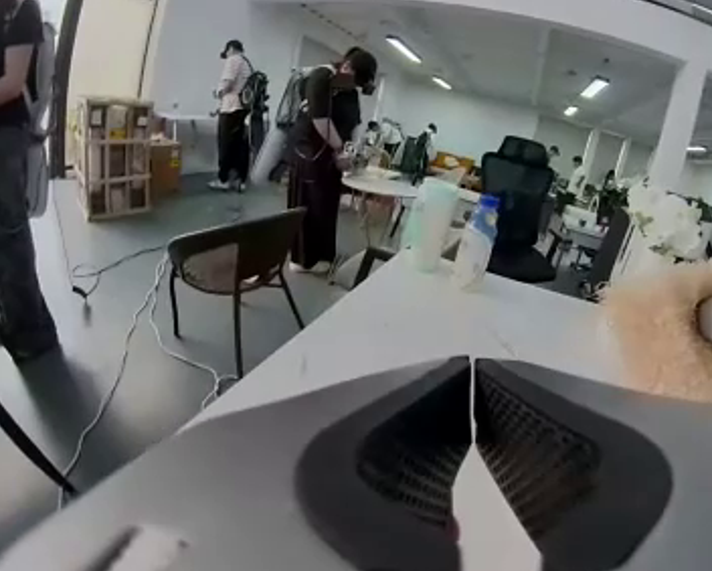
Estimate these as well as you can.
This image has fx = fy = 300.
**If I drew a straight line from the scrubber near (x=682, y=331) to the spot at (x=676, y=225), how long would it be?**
0.34 m.

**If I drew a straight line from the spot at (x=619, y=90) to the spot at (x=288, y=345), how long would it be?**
4.98 m.

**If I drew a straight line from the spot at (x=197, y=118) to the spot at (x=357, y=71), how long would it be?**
2.54 m.

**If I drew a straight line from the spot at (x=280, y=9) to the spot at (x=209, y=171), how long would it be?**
2.54 m.

